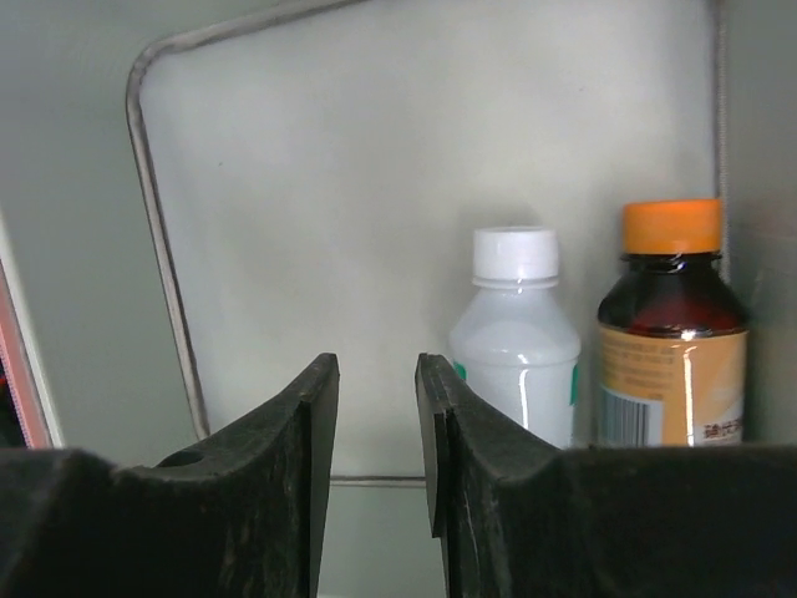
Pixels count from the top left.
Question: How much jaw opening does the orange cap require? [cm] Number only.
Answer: 1.6

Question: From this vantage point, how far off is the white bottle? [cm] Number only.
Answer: 15.9

